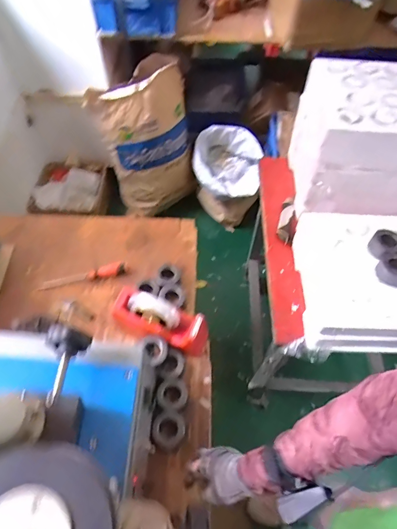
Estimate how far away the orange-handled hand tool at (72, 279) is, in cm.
87.3
